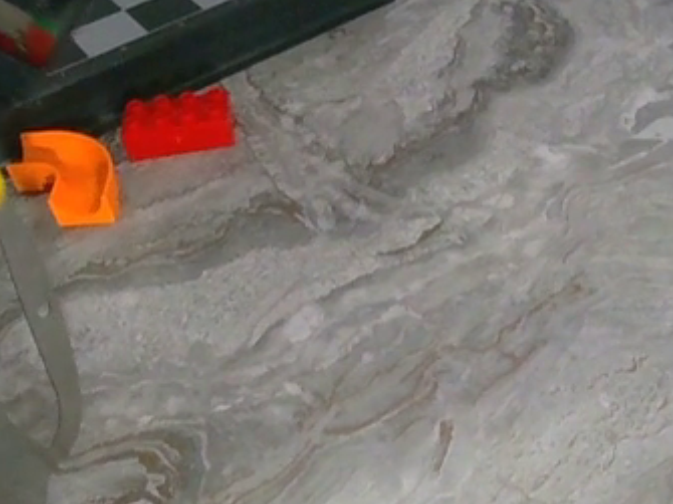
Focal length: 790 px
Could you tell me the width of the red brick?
About 35 mm.
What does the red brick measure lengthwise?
About 65 mm.
